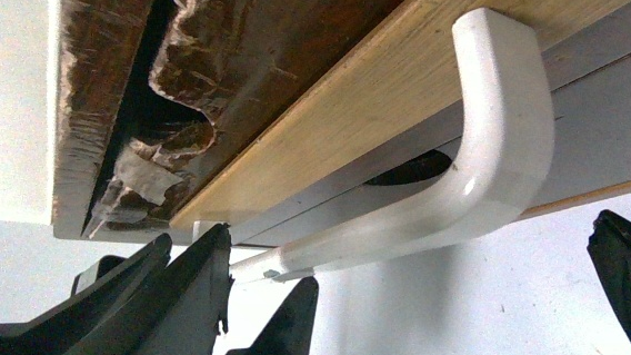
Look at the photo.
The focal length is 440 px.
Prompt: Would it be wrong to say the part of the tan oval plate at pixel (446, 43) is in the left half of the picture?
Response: yes

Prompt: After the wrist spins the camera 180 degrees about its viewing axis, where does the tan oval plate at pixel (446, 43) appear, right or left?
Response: left

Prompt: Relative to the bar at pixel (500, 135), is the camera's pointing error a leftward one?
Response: yes

